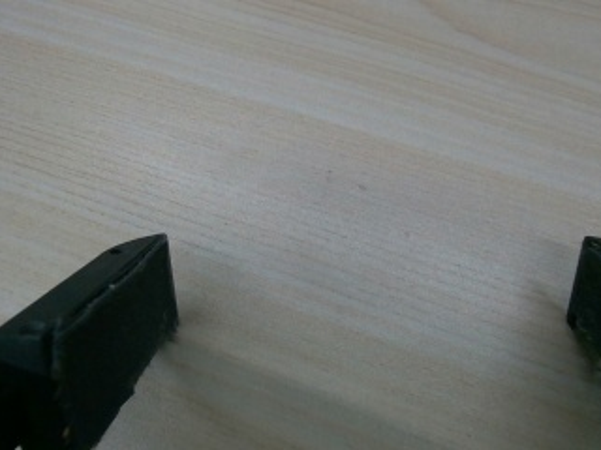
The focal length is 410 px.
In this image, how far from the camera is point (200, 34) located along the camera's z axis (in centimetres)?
14.4

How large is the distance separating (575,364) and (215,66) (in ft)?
0.444

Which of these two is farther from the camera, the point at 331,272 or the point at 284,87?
the point at 284,87

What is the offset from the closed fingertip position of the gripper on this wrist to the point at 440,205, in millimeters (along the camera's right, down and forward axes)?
(21, -12, 1)

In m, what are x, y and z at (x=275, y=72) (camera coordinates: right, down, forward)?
(-0.008, -0.050, 0.134)

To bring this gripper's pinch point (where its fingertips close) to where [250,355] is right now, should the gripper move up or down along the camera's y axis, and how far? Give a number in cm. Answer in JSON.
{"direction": "down", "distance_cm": 2.4}

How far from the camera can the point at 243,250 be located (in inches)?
4.34

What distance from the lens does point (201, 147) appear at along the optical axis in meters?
0.123

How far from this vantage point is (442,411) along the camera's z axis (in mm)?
90

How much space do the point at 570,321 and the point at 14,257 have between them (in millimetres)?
144

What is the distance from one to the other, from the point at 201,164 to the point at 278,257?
3.9 centimetres

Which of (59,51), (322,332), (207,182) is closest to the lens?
(322,332)

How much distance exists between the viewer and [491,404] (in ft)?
0.297

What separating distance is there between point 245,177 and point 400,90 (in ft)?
0.184

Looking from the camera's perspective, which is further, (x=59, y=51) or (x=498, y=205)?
(x=59, y=51)

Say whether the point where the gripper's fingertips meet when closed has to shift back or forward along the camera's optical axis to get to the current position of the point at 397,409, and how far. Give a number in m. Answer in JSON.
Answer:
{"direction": "back", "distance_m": 0.021}

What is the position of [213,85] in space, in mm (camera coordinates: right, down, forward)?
(-28, -45, 133)

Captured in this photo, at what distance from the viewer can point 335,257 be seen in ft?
0.353

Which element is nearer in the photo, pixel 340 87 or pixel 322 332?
pixel 322 332

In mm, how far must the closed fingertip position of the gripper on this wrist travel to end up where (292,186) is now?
28

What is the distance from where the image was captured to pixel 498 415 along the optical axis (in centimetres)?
8.9

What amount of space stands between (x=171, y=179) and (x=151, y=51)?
54mm

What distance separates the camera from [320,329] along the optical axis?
0.322 ft

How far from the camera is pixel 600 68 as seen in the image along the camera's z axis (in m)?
0.131

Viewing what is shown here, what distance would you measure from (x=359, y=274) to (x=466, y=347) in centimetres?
3.2

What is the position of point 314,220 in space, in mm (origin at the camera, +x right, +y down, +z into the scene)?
(4, -1, 113)

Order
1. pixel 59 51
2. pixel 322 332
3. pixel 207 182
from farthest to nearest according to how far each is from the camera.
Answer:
pixel 59 51, pixel 207 182, pixel 322 332
